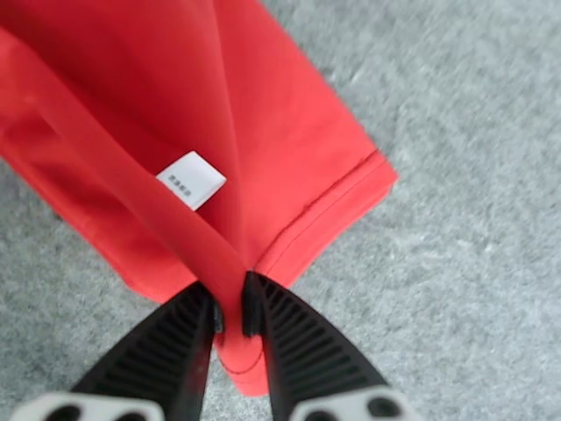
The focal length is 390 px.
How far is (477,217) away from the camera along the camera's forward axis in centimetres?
22.6

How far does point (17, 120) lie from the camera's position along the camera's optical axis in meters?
0.160

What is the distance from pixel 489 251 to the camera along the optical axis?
228 mm

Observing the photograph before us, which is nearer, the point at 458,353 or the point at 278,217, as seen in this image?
the point at 278,217

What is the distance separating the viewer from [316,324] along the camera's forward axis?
0.327 feet

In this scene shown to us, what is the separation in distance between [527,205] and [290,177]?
0.148m

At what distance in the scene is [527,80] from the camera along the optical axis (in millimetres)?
232

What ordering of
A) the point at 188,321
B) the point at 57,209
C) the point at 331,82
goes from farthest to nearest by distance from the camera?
the point at 331,82
the point at 57,209
the point at 188,321

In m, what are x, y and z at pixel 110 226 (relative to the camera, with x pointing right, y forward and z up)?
(-0.073, 0.165, -0.007)

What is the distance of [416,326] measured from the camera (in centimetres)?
22.0

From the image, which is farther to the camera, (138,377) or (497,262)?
(497,262)

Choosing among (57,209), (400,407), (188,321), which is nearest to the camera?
(400,407)

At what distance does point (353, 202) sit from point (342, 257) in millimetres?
34

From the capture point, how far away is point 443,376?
22.4 centimetres

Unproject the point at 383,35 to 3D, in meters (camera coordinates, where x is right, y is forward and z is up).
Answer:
(0.052, 0.212, 0.094)

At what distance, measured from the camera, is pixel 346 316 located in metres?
0.212

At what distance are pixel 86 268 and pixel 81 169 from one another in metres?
0.048

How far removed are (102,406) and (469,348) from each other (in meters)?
0.213

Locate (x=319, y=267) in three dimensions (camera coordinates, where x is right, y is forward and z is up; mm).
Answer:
(17, 207, -30)

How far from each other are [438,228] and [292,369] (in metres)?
0.160

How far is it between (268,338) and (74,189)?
114 millimetres

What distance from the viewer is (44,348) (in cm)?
18.0

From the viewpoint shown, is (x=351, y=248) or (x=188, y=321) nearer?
(x=188, y=321)
